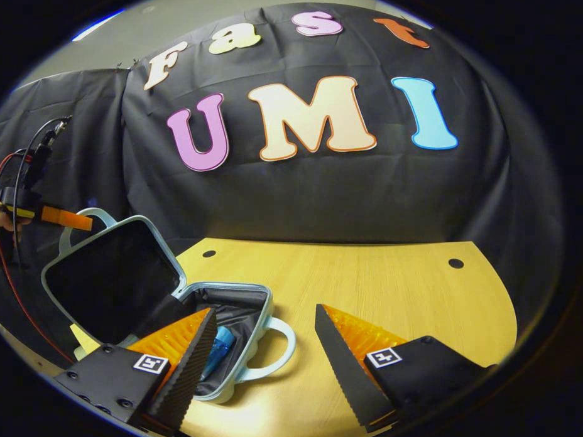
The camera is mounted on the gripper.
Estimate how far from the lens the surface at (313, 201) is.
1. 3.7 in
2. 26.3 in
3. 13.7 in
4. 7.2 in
2

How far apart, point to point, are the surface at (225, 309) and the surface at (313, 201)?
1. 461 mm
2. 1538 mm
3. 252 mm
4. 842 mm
1

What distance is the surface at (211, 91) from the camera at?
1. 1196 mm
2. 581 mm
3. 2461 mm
2

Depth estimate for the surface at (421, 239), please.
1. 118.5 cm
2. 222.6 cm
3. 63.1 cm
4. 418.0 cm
3

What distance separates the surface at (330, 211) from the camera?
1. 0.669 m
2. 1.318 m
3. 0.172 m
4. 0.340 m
1

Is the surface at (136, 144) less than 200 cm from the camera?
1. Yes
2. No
1

